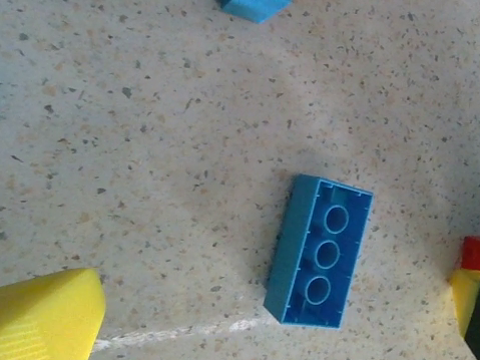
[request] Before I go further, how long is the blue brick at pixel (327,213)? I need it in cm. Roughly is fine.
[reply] Around 6cm long.
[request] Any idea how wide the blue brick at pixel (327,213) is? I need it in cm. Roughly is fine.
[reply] About 4cm, judging by the image.
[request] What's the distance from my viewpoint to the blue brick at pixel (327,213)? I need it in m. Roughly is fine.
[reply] I'd say 0.17m.
